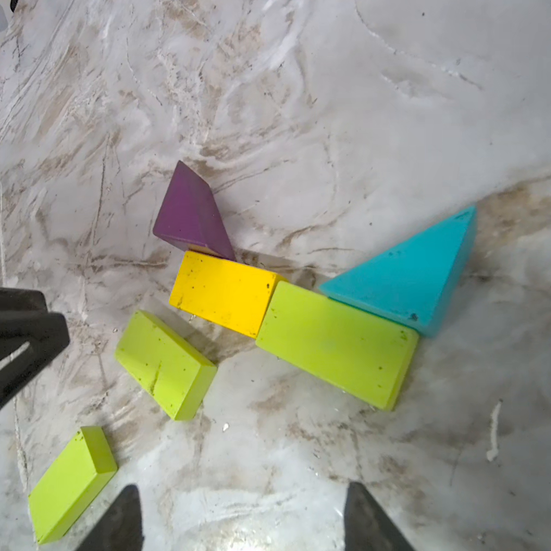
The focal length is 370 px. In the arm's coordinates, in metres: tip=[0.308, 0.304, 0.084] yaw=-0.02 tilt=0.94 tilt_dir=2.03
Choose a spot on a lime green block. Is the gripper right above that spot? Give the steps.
Lime green block: pixel (354, 348)
Where the gripper would land: (332, 479)
Error right in the image: about 0.017 m
Error up in the image: about 0.045 m
Image right, in the arm's axes = (cos(yaw), sin(yaw)) = (cos(-0.02), sin(-0.02)) = (1.000, -0.020)
Image up, in the arm's axes = (-sin(yaw), cos(yaw)) = (0.020, 1.000)
Move = error right * image right + error up * image up = 0.017 * (1.000, -0.020) + 0.045 * (0.020, 1.000) = (0.018, 0.045) m
New position = tip + move = (0.308, 0.304) + (0.018, 0.045) = (0.326, 0.349) m
Distance to move = sqrt(0.018^2 + 0.045^2) = 0.048 m
Lined up (within 0.02 m)? 0.048 >= 0.02, so no
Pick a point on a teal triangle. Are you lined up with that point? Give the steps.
Teal triangle: pixel (401, 287)
Where the gripper would land: (332, 479)
Error right in the image: about 0.039 m
Error up in the image: about 0.060 m
Image right, in the arm's axes = (cos(yaw), sin(yaw)) = (cos(-0.02), sin(-0.02)) = (1.000, -0.020)
Image up, in the arm's axes = (-sin(yaw), cos(yaw)) = (0.020, 1.000)
Move = error right * image right + error up * image up = 0.039 * (1.000, -0.020) + 0.060 * (0.020, 1.000) = (0.040, 0.059) m
New position = tip + move = (0.308, 0.304) + (0.040, 0.059) = (0.348, 0.363) m
Distance to move = sqrt(0.040^2 + 0.059^2) = 0.071 m
Lined up (within 0.02 m)? 0.071 >= 0.02, so no
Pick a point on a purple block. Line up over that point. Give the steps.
Purple block: pixel (191, 228)
Where the gripper would land: (332, 479)
Error right in the image: about -0.053 m
Error up in the image: about 0.105 m
Image right, in the arm's axes = (cos(yaw), sin(yaw)) = (cos(-0.02), sin(-0.02)) = (1.000, -0.020)
Image up, in the arm's axes = (-sin(yaw), cos(yaw)) = (0.020, 1.000)
Move = error right * image right + error up * image up = -0.053 * (1.000, -0.020) + 0.105 * (0.020, 1.000) = (-0.051, 0.106) m
New position = tip + move = (0.308, 0.304) + (-0.051, 0.106) = (0.257, 0.410) m
Distance to move = sqrt((-0.051)^2 + 0.106^2) = 0.118 m
Lined up before the move (within 0.02 m)? 0.118 >= 0.02, so no
